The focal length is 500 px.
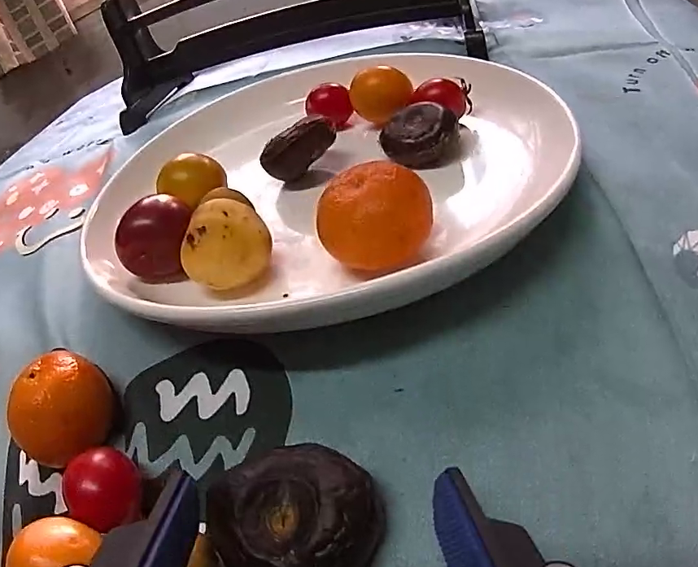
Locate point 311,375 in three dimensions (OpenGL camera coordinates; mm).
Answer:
(-13, -32, -173)

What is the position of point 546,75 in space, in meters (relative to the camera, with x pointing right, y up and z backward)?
(0.141, 0.153, -0.318)

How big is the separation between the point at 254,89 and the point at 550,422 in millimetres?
298

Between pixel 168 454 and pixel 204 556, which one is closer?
pixel 204 556

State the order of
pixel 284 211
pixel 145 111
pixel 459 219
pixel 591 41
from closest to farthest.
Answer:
1. pixel 459 219
2. pixel 284 211
3. pixel 591 41
4. pixel 145 111

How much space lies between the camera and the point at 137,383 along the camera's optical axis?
0.616ft

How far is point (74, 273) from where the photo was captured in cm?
27.2

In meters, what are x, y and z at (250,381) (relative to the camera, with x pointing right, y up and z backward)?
(-0.036, -0.035, -0.176)

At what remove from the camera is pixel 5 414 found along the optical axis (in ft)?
0.657

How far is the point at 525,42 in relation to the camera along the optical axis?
0.384 m

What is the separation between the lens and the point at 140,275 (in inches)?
8.53

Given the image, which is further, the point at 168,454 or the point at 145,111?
the point at 145,111

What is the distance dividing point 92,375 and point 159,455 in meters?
0.041

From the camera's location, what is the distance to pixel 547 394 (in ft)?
0.472

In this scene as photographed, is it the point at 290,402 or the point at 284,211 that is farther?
the point at 284,211

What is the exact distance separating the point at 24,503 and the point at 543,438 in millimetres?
194

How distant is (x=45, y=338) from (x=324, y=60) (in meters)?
0.359

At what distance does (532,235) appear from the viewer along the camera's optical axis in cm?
19.8

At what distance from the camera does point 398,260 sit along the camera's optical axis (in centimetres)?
17.8

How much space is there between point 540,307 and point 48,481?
201 millimetres

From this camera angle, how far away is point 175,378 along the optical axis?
18.5 centimetres

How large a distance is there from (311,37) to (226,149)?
21.4 cm

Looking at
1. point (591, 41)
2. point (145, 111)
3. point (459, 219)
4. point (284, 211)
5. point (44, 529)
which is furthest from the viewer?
point (145, 111)
